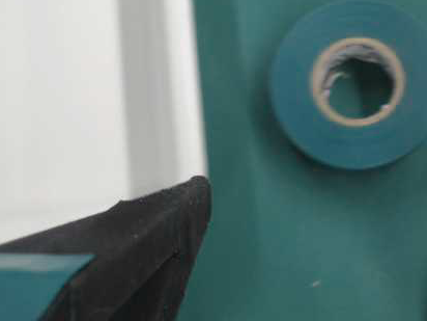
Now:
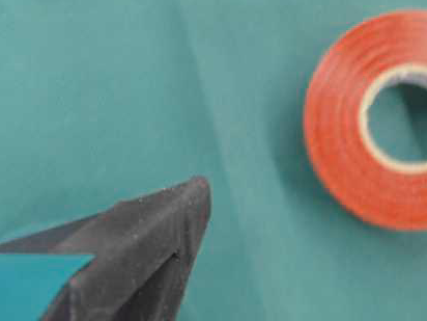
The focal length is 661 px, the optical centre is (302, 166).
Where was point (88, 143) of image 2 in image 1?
out of view
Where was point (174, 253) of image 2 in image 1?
on the gripper
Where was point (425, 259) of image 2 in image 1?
out of view
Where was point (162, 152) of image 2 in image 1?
out of view
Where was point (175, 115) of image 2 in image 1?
out of view
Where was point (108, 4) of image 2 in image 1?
out of view
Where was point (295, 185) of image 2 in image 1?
out of view
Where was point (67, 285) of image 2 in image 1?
on the gripper
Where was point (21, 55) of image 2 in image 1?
out of view
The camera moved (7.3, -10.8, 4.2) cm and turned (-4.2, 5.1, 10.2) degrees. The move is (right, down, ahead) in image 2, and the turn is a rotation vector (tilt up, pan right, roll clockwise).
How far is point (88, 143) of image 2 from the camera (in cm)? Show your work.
In image 1: out of view, so can't triangulate
Depth by eye ≈ 24.3 cm
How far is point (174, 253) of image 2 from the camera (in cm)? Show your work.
In image 1: it moves with the camera, so can't triangulate
Depth by eye ≈ 14.3 cm
